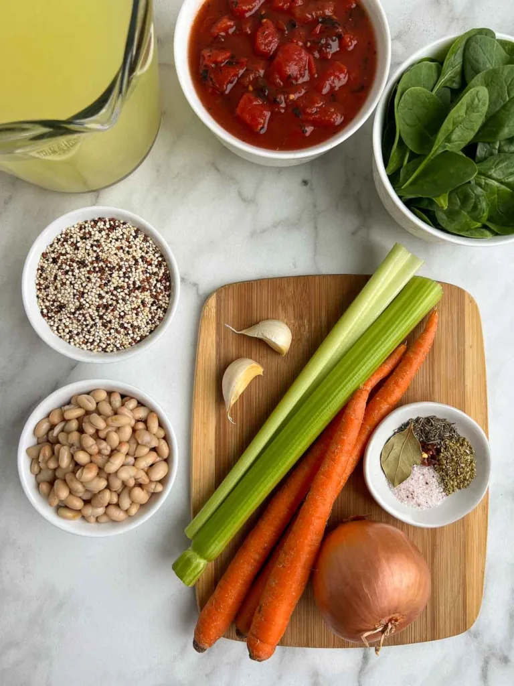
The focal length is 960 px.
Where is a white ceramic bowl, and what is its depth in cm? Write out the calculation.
Position in the image: (81, 522)
Edge pixels: (59, 390), (124, 531)
Size in the image = sqrt((124 - 59)^2 + (531 - 390)^2) = 155 px
Real size: about 10.6 cm
Depth = focal length * real size / size in the image = 960 * 10.6 / 155 = 65.7 cm
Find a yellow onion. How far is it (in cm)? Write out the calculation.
Position in the image: (370, 581)
Edge pixels: (365, 519), (377, 652)
Size in the image = sqrt((377 - 365)^2 + (652 - 519)^2) = 134 px
Real size: about 8.9 cm
Depth = focal length * real size / size in the image = 960 * 8.9 / 134 = 63.8 cm
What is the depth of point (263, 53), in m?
0.607
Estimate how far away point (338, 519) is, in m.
0.688
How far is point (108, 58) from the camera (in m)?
0.526
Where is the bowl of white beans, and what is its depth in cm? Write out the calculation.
Position in the image: (97, 458)
Edge pixels: (22, 482), (174, 433)
Size in the image = sqrt((174 - 22)^2 + (482 - 433)^2) = 160 px
Real size: about 10.8 cm
Depth = focal length * real size / size in the image = 960 * 10.8 / 160 = 64.8 cm
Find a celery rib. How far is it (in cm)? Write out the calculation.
Position in the image: (308, 425)
Edge pixels: (179, 575), (431, 282)
Size in the image = sqrt((431 - 179)^2 + (575 - 282)^2) = 386 px
Real size: about 26.8 cm
Depth = focal length * real size / size in the image = 960 * 26.8 / 386 = 66.7 cm
